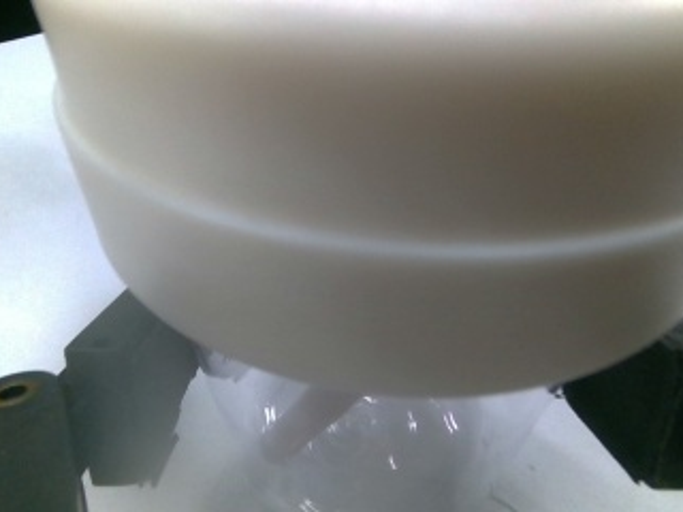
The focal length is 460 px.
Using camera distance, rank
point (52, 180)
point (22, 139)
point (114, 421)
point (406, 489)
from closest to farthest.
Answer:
point (114, 421) < point (406, 489) < point (52, 180) < point (22, 139)

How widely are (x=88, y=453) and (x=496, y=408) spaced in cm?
10.5

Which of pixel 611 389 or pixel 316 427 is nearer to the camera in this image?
pixel 611 389

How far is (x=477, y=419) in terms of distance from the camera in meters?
0.13

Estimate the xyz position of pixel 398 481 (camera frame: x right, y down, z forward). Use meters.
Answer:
(0.014, 0.057, 0.117)

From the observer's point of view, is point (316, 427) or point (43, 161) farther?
point (43, 161)

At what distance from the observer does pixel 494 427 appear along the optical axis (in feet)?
0.42

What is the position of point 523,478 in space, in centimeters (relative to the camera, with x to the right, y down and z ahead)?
(4.6, 5.7, 11.8)

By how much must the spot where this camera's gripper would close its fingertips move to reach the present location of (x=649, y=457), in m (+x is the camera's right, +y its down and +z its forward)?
(0.042, 0.023, -0.039)

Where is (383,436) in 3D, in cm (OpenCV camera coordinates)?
(1.1, 4.9, 12.6)

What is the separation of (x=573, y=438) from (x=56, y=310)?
0.548 feet

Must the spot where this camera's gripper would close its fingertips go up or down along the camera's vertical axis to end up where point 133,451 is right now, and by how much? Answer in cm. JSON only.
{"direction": "down", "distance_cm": 2.1}

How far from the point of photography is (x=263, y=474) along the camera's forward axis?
118mm

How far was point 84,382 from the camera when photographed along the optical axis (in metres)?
0.07

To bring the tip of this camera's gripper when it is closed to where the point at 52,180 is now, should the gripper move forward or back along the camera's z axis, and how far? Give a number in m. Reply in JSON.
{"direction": "forward", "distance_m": 0.101}

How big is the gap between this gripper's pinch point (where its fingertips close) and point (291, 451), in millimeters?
49

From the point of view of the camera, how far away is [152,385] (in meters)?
0.07

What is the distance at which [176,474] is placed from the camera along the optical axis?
0.386 ft

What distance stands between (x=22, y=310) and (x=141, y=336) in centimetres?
12.0

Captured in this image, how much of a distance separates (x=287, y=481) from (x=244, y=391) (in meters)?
0.03

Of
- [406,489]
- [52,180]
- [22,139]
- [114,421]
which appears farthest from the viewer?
[22,139]

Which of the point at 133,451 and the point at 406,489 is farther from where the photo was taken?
the point at 406,489

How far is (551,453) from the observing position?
0.404 ft

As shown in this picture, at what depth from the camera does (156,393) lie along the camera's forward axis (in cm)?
7.3

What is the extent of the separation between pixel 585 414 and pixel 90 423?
3.38 inches

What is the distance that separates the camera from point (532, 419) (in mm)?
130
